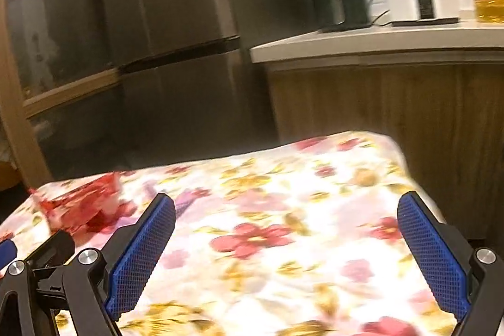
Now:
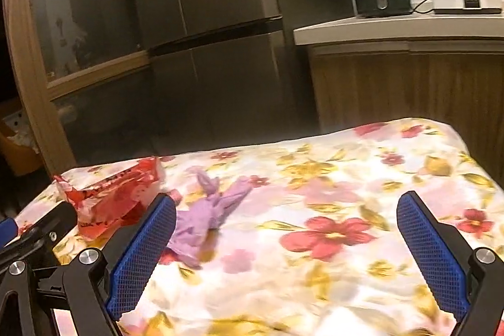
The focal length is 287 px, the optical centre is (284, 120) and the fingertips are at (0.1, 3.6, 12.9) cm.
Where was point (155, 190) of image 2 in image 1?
[113, 200]
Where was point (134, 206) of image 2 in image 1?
[96, 214]
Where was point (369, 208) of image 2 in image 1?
[294, 216]
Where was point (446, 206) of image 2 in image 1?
[365, 214]
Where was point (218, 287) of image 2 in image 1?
[157, 280]
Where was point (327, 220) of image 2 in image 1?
[253, 226]
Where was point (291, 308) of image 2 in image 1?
[208, 296]
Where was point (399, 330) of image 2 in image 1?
[295, 320]
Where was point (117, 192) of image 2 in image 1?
[82, 202]
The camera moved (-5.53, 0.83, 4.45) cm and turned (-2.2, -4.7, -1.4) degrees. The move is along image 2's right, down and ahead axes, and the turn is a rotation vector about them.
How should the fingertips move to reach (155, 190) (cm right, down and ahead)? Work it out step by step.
Same point in image 1: (113, 200)
Lens distortion: too large to triangulate
Depth ≈ 31.5 cm
Right of the camera ≈ -15.7 cm
Down from the camera ≈ 8.5 cm
Offset = (right, down, depth) - fingertips = (-15.7, 8.5, 31.5) - (0.1, 3.6, 12.9) = (-15.8, 4.9, 18.6) cm
Between the fingers? no
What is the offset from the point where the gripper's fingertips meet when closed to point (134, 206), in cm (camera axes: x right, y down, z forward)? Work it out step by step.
Same point in image 1: (96, 214)
Lens distortion: too large to triangulate
Depth ≈ 29.0 cm
Right of the camera ≈ -17.5 cm
Down from the camera ≈ 10.0 cm
Offset = (right, down, depth) - fingertips = (-17.5, 10.0, 29.0) - (0.1, 3.6, 12.9) = (-17.6, 6.4, 16.1) cm
Between the fingers? no
